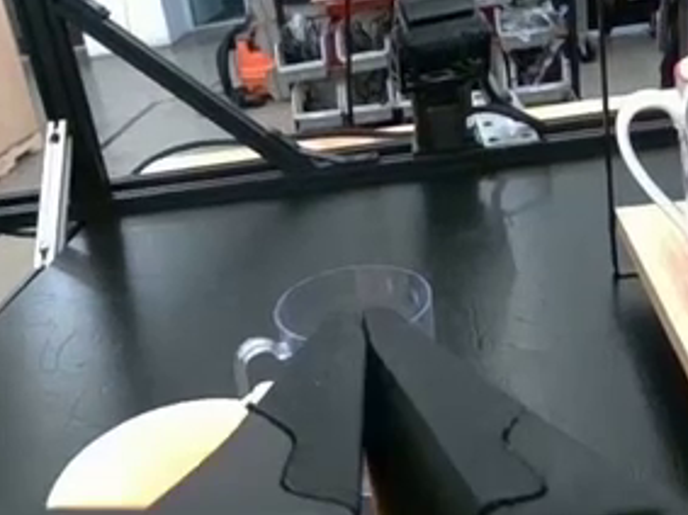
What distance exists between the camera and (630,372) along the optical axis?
393 millimetres

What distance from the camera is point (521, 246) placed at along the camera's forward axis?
0.526m

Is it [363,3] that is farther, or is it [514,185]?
[363,3]

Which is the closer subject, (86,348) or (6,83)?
(86,348)

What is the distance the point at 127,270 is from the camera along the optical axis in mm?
593

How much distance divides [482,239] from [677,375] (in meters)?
0.183

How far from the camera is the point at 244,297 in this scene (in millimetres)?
527

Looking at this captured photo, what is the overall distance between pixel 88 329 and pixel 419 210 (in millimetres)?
251

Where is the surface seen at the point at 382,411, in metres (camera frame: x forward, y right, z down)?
(0.092, 0.004, 0.017)

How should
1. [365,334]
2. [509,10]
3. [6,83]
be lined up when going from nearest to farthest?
[365,334] → [509,10] → [6,83]

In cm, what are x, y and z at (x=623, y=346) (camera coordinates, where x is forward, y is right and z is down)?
(41.2, 13.7, 4.3)

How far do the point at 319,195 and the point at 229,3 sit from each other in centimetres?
333.0

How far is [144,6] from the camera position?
3.659m

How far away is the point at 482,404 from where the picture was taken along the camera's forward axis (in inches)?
3.14

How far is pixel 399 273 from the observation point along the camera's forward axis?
0.360m

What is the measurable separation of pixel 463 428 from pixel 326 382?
0.051ft

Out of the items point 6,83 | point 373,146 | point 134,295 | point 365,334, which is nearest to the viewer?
point 365,334

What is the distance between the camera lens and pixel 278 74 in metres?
1.724

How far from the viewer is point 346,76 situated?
5.453 ft

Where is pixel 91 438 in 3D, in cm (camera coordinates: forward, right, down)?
(41.2, -13.0, 9.3)

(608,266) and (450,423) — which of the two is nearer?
(450,423)

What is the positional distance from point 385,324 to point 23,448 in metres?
0.367
